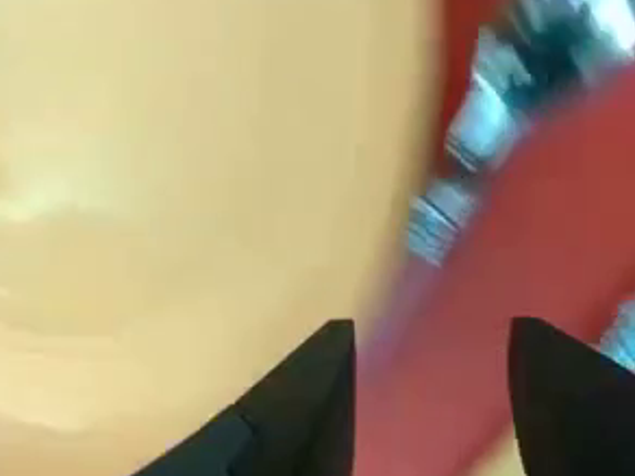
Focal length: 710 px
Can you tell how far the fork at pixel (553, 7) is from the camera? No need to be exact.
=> Approximately 13 cm
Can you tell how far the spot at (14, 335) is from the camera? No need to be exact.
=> Approximately 19 cm
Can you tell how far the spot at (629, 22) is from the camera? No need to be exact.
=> Approximately 12 cm
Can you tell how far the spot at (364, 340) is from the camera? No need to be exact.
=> Approximately 17 cm
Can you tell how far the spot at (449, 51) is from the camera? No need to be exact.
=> Approximately 14 cm
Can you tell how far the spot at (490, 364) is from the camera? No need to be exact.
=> Approximately 16 cm
